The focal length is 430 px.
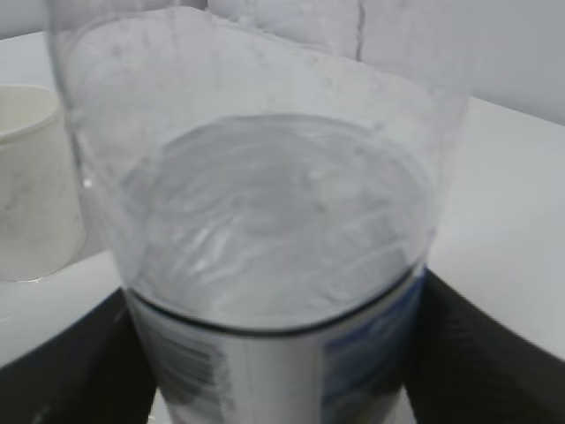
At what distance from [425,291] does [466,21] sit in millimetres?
382

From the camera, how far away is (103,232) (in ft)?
0.890

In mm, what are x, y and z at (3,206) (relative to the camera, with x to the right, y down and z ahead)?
(-138, 5, 215)

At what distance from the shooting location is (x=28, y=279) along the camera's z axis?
0.242 metres

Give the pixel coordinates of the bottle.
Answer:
(266, 222)

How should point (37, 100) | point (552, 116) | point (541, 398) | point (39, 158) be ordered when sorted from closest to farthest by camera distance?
1. point (541, 398)
2. point (39, 158)
3. point (37, 100)
4. point (552, 116)

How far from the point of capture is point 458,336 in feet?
0.263

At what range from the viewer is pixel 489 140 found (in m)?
0.353

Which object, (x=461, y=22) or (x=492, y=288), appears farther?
(x=461, y=22)

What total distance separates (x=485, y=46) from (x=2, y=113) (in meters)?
0.388

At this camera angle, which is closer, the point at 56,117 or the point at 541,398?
the point at 541,398

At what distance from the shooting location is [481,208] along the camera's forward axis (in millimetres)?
282

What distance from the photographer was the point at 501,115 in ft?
1.267

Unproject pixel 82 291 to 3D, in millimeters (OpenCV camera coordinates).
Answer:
(-108, 52, 234)

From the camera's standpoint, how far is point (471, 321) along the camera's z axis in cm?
8.5

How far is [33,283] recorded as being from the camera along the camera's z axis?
241 mm

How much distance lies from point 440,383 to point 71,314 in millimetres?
194

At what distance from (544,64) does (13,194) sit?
40.1cm
